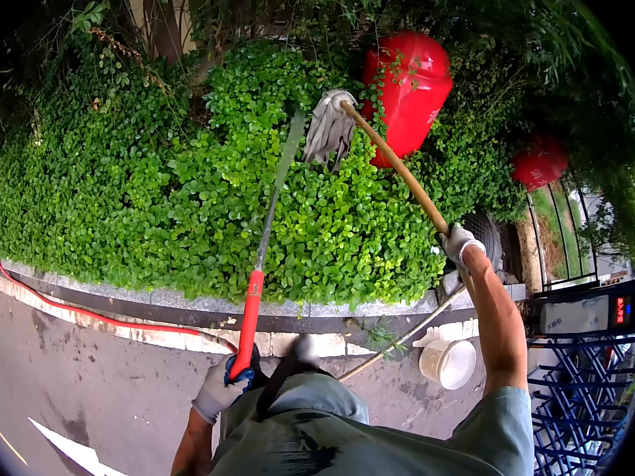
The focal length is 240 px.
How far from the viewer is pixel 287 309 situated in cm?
120.3

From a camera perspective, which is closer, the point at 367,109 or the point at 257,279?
the point at 257,279

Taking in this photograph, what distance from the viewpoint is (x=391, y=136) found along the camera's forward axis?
1.149 metres

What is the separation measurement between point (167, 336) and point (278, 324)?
25.77 inches

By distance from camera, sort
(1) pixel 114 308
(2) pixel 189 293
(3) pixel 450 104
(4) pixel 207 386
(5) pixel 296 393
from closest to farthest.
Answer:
1. (4) pixel 207 386
2. (5) pixel 296 393
3. (2) pixel 189 293
4. (1) pixel 114 308
5. (3) pixel 450 104

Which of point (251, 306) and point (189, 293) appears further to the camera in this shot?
point (189, 293)

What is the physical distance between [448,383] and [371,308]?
0.682m

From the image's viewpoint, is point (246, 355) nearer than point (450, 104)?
Yes

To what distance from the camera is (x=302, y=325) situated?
127.1 cm

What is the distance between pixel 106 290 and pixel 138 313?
0.818ft

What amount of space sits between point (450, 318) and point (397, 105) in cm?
134.5

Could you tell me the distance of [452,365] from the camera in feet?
4.232

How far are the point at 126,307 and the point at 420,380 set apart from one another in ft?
6.180

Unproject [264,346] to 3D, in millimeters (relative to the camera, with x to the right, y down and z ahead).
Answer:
(-278, 580, 1194)

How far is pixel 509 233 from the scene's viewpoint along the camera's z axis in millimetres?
1837

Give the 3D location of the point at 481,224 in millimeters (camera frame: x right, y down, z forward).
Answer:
(1289, -117, 1596)

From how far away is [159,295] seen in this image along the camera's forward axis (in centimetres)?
108.1

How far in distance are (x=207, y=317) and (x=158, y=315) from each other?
312 mm

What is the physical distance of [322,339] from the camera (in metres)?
1.260

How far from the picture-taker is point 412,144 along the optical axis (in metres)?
1.218

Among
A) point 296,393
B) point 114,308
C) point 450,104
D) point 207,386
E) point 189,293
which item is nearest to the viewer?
point 207,386

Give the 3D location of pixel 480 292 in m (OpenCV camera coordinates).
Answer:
(0.309, 0.098, 0.377)

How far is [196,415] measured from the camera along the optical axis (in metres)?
0.314
